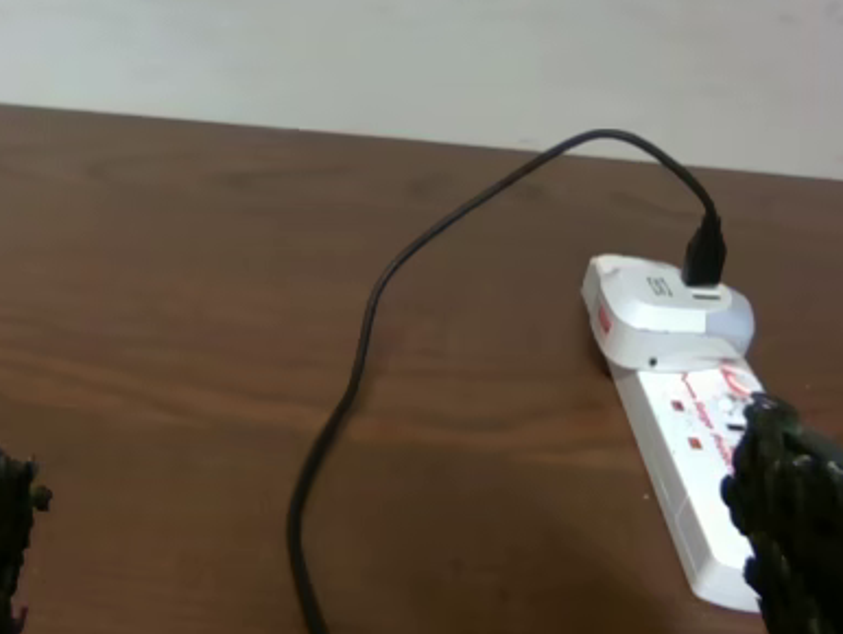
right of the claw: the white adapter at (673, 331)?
yes
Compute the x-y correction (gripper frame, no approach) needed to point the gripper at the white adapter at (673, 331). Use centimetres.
right 14.3, then down 9.9
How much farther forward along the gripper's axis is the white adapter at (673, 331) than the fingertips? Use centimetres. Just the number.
20.2
